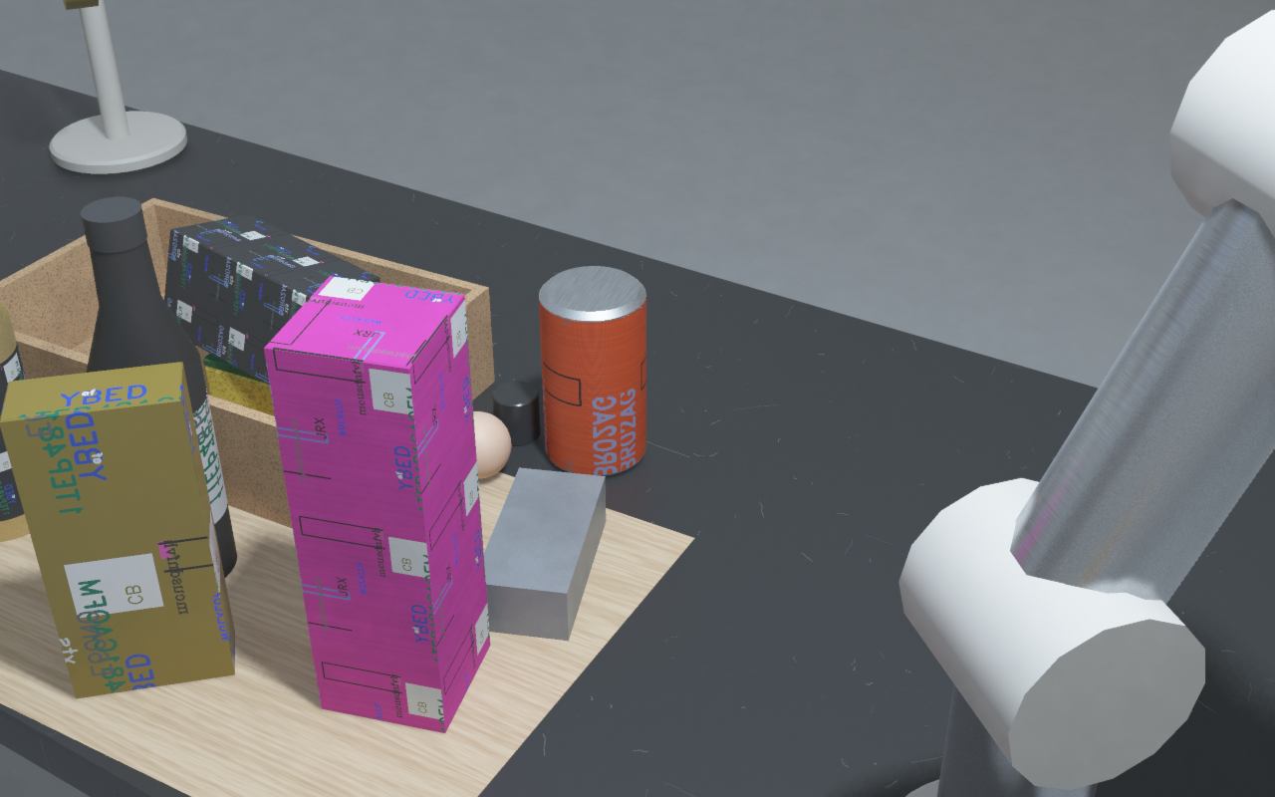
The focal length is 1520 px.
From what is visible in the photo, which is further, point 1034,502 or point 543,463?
point 543,463

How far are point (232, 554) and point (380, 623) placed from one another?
0.592 feet

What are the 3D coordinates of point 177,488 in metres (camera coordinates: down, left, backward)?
(0.044, 0.227, -0.750)

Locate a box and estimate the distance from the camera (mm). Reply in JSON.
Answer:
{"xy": [383, 496], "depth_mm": 707}

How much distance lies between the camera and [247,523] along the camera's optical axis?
0.933m

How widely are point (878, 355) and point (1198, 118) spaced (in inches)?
22.47

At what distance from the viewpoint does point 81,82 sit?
126.74 inches

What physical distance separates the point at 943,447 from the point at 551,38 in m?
2.610

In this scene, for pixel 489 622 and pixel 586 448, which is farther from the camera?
pixel 586 448

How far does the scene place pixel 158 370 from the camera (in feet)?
2.448

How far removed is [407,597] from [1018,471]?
432mm

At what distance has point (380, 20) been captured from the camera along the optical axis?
139.42 inches

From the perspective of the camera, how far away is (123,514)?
29.55 inches

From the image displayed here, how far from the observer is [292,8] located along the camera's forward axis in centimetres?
361.4

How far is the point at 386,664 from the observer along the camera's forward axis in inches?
30.18

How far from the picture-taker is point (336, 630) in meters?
0.763

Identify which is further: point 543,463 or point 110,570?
point 543,463

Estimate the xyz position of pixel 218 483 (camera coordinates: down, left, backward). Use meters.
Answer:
(0.048, 0.238, -0.864)
